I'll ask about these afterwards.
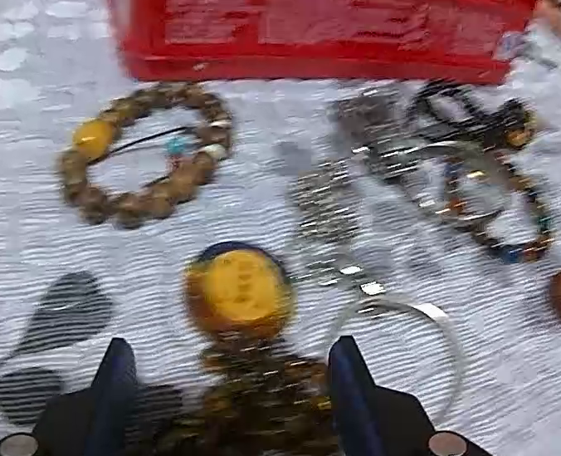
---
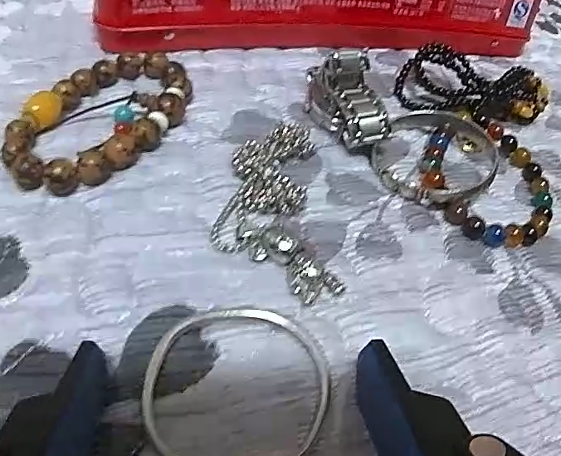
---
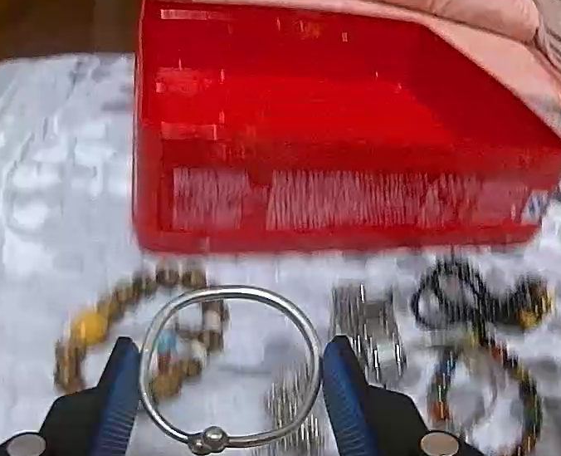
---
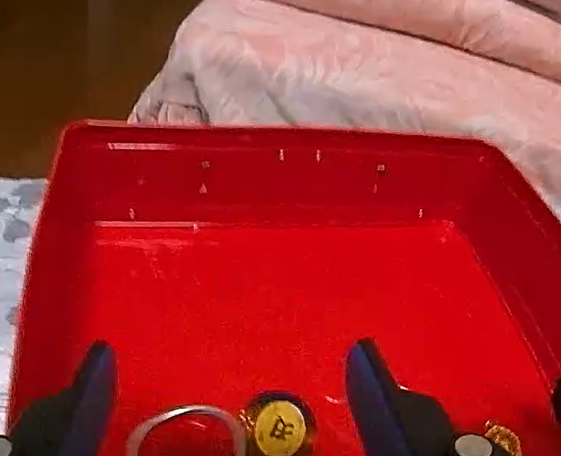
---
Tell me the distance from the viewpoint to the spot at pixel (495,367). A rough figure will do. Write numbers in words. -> twenty-five centimetres
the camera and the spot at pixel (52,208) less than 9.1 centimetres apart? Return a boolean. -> false
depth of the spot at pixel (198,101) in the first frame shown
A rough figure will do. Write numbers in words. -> twenty-one centimetres
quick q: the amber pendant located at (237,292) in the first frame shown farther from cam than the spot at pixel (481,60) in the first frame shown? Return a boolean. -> false
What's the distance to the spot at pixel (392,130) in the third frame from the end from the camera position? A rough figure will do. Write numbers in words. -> twenty centimetres
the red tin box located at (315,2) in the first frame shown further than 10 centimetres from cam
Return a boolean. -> true
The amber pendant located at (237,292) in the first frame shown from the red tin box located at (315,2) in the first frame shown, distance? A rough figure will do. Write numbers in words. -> fifteen centimetres
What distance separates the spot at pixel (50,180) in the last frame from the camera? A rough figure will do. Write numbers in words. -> nineteen centimetres
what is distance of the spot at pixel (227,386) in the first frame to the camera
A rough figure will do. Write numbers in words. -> thirteen centimetres
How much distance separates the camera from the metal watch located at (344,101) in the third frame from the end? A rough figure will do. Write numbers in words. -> nineteen centimetres
